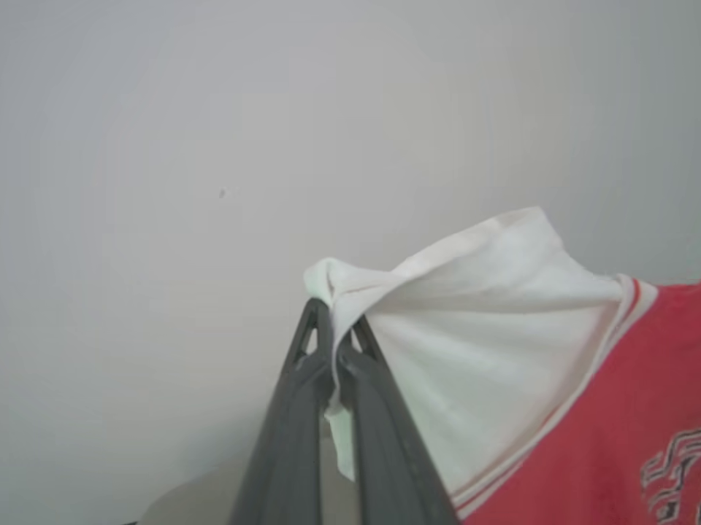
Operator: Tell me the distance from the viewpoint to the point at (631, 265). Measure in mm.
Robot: 553 millimeters
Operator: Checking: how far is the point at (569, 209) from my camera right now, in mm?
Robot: 483 millimeters
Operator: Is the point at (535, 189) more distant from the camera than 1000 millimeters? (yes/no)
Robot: No
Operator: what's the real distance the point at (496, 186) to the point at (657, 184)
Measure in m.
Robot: 0.231 meters
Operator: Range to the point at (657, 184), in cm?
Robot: 48.6 centimeters
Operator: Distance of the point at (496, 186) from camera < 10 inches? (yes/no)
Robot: No
